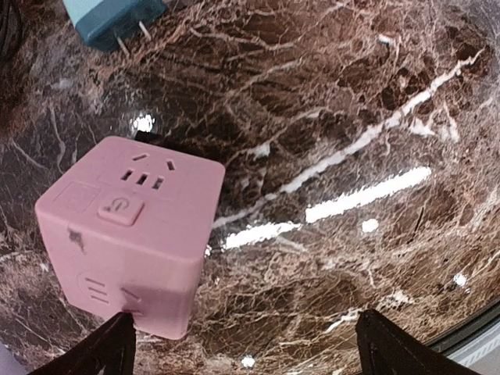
Is the gripper going to be short of the teal plug @ (105, 23) even after moving 3 cm in the direction it points? Write 1 for yes and 0 for no.
1
In the tool frame, what's the up-or-down component of the offset to the teal plug @ (105, 23) from the tool axis?
Up: 11.6 cm.
Tell the distance of the fingers tips to the pink socket block @ (126, 219).
Approximately 6.1 cm.
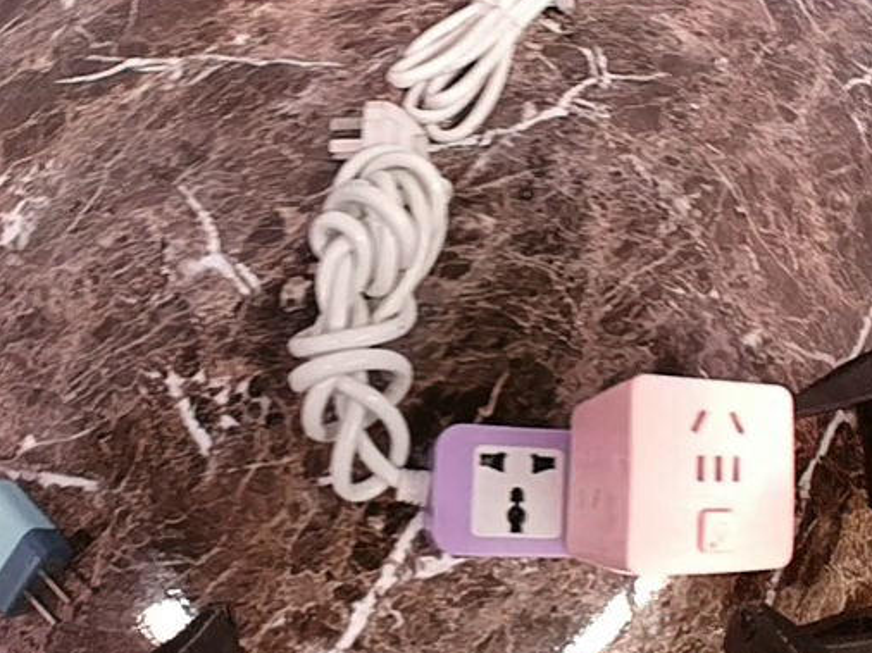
Is the gripper going to be short of the pink socket cube @ (683, 467) even after moving 10 cm in the direction it points? Write 1 for yes and 0 for no.
0
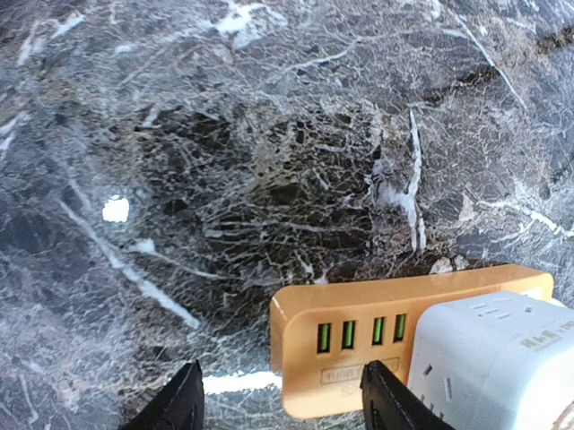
Is the gripper going to be short of the orange socket strip @ (332, 329) even after moving 3 cm in the direction it points? Write 1 for yes and 0 for no.
0
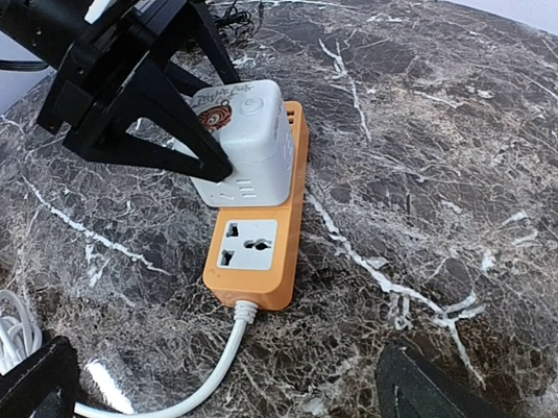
Is the gripper going to be short of the orange socket strip @ (269, 288) even after moving 17 cm in the direction it points? Write 1 for yes and 0 for no.
0
